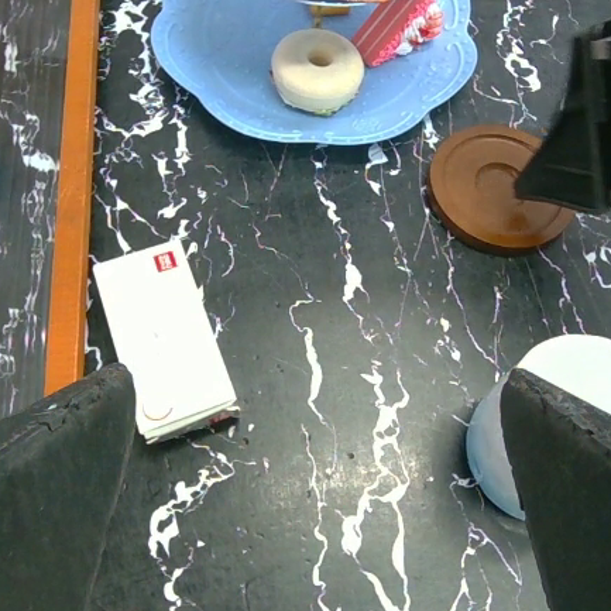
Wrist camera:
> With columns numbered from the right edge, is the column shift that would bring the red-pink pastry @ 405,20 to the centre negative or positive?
positive
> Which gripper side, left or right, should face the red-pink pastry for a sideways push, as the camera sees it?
right
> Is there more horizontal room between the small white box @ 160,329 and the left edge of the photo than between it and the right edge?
no
